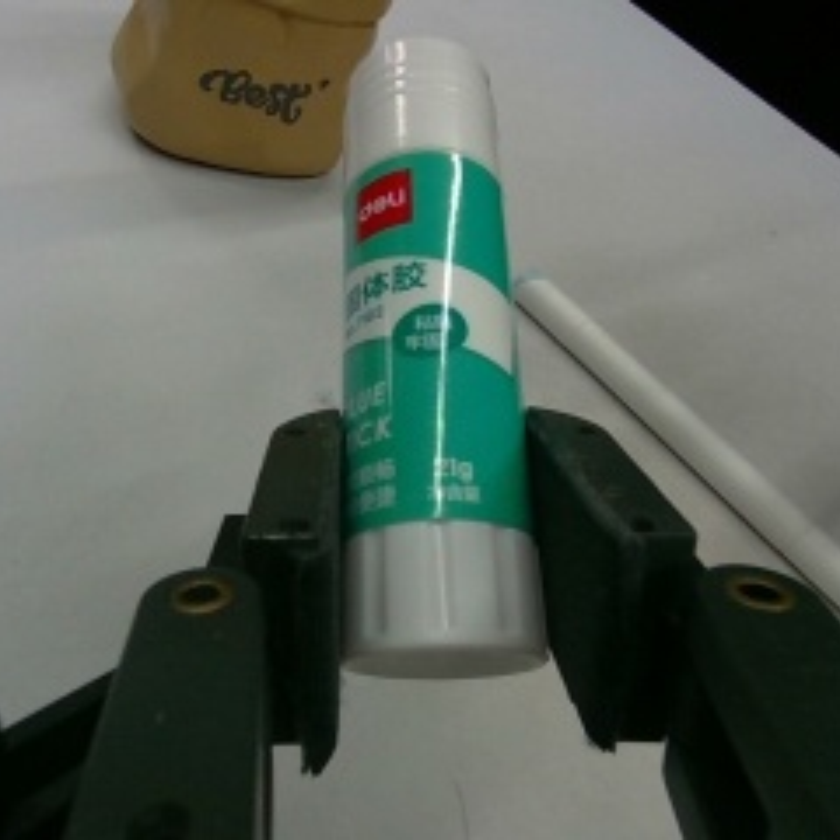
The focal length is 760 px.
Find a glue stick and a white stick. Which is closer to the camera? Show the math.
Glue stick: at (446, 621), depth ~ 7.4 cm
White stick: at (810, 551), depth ~ 21.6 cm
Depths: 7.4 < 21.6
Answer: glue stick
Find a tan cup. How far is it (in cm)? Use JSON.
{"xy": [232, 68], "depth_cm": 22.8}
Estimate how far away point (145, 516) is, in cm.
16.8
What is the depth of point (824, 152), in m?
0.47
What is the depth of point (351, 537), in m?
0.08
